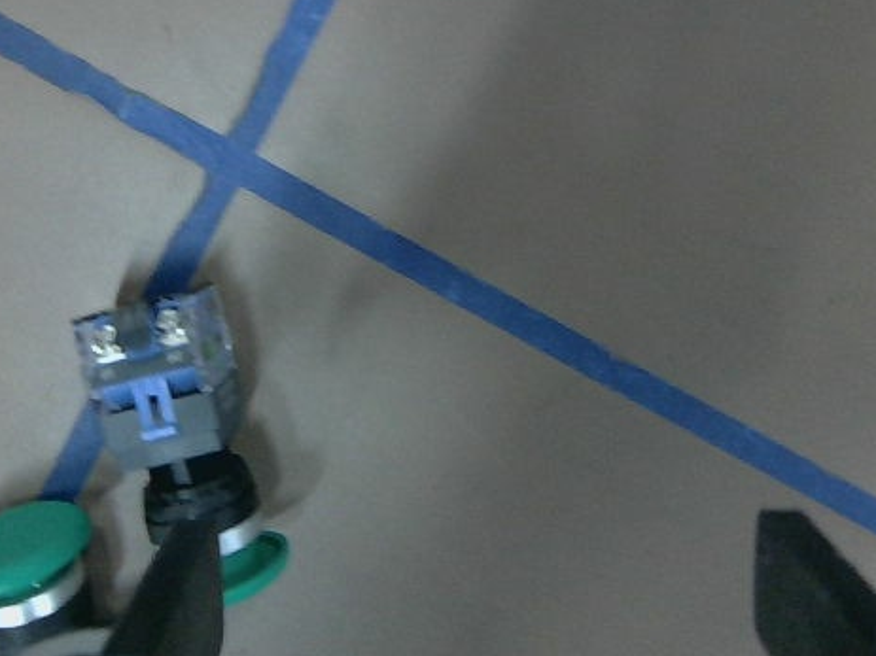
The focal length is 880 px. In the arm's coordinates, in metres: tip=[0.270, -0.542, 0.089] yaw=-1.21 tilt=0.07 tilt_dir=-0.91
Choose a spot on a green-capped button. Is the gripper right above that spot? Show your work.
Green-capped button: at (14, 552)
Going straight down, the gripper lands at: (436, 386)
Error right in the picture ≈ -0.113 m
Error up in the picture ≈ -0.033 m
Picture right, in the arm's axes = (cos(yaw), sin(yaw)) = (cos(-1.21), sin(-1.21)) = (0.353, -0.936)
Picture up, in the arm's axes = (-sin(yaw), cos(yaw)) = (0.936, 0.353)
Move = error right * picture right + error up * picture up = -0.113 * (0.353, -0.936) + (-0.033) * (0.936, 0.353) = (-0.071, 0.094) m
Target = tip + move = (0.270, -0.542) + (-0.071, 0.094) = (0.199, -0.448) m
Distance to move = sqrt((-0.071)^2 + 0.094^2) = 0.118 m
Lined up (within 0.02 m)? 0.118 >= 0.02, so no
